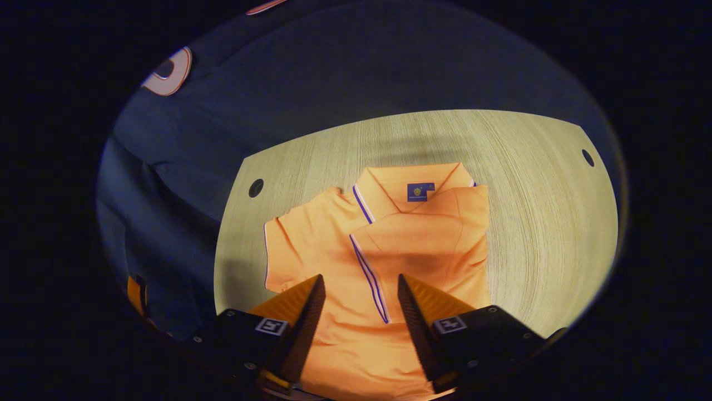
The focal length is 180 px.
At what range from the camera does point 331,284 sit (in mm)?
227

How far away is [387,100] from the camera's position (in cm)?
28.6

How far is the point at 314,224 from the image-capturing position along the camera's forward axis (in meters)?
0.279

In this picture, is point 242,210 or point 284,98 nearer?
point 284,98

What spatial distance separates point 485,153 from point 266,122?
1.480 feet

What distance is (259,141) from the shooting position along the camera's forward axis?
400mm

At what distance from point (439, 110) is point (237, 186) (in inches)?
21.70

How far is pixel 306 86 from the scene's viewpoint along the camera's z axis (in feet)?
0.792

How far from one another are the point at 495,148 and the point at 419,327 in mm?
321

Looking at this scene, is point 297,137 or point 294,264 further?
point 297,137

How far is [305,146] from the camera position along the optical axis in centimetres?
37.8

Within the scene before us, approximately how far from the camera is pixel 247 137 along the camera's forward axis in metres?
0.378

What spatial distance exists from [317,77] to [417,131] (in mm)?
213

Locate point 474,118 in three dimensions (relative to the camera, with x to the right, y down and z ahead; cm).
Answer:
(23.8, -20.0, 26.5)

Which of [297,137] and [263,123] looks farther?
[297,137]

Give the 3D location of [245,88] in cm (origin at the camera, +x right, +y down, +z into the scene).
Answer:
(-21.1, -25.0, 21.3)

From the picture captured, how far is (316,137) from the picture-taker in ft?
1.241

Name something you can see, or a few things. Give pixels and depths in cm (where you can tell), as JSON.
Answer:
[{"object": "shirt", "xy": [389, 250], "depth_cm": 22.2}, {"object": "tabletop", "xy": [534, 211]}]
